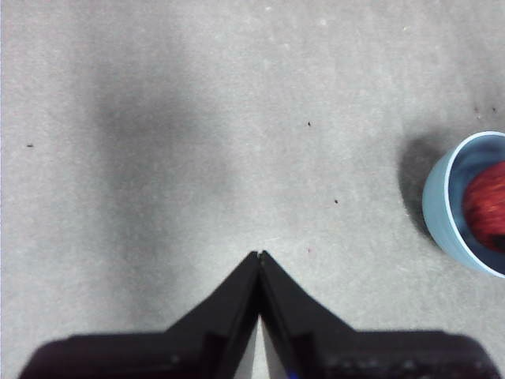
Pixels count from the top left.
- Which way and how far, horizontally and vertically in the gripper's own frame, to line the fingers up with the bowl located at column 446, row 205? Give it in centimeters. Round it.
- Move 14 cm to the right and 3 cm down.
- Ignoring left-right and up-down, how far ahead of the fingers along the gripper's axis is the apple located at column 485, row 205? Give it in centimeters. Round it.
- 17 cm or so.
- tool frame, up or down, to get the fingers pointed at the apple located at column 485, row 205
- The gripper should go down.
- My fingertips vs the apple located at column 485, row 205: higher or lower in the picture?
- In the picture, the fingertips appear lower than the apple located at column 485, row 205.
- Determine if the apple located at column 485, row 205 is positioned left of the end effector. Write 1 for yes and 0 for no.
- 0
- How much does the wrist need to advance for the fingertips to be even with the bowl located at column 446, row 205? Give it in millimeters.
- Close to 143 mm.
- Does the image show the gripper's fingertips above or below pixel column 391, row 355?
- In the image, the gripper's fingertips are above pixel column 391, row 355.
